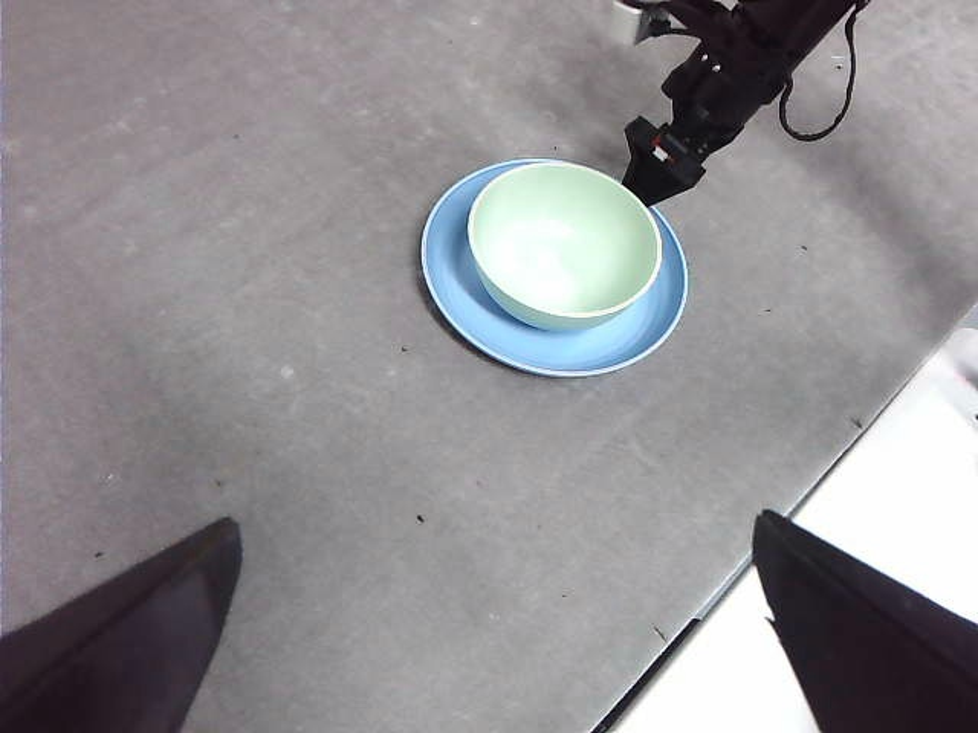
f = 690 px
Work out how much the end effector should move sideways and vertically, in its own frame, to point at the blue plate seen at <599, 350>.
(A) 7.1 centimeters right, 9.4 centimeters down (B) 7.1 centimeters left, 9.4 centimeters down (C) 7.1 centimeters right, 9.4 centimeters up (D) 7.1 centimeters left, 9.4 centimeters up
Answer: A
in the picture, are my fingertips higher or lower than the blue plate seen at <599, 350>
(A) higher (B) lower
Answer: B
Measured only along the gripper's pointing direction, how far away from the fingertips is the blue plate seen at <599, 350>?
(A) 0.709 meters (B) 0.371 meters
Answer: B
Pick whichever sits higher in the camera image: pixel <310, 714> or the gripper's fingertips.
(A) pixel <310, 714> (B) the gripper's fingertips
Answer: B
